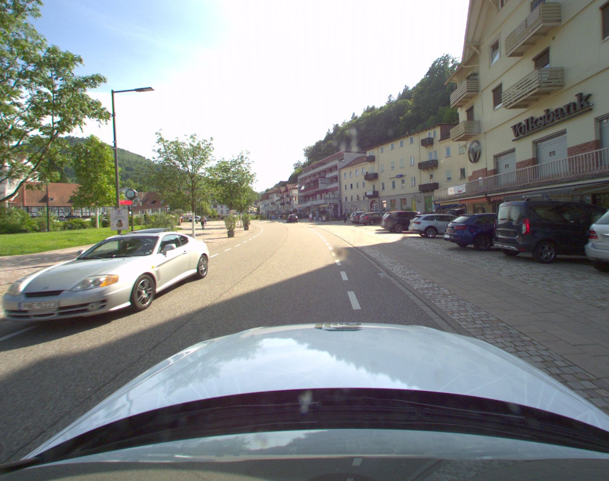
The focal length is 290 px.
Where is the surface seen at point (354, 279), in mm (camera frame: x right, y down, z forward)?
(1223, 924, 6925)

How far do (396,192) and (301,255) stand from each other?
45.5m

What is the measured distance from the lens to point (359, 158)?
69.1m

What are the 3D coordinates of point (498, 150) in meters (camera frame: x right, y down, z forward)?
(14.09, -6.40, 18.95)

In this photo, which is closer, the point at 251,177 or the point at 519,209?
the point at 519,209

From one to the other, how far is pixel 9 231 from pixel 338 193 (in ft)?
188

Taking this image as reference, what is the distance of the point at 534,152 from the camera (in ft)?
51.1

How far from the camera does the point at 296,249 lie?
13301 millimetres

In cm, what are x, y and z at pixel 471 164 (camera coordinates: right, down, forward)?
(1438, -646, 2283)

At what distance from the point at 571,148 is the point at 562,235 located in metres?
9.71

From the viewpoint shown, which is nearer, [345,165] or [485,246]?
[485,246]

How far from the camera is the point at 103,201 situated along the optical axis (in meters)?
33.0

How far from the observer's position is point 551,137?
14206 millimetres

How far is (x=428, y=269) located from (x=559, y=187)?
9032 millimetres

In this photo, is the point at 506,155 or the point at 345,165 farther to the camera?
the point at 345,165

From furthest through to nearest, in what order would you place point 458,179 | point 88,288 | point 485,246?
point 458,179 > point 485,246 > point 88,288

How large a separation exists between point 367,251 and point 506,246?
5216 millimetres

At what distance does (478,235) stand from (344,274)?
6103mm

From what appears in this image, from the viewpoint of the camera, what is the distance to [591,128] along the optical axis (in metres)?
11.8

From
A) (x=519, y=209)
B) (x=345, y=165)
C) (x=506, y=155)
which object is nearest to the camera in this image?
(x=519, y=209)

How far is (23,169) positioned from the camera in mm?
7434

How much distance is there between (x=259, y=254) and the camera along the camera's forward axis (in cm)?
1216

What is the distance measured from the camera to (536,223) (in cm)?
736
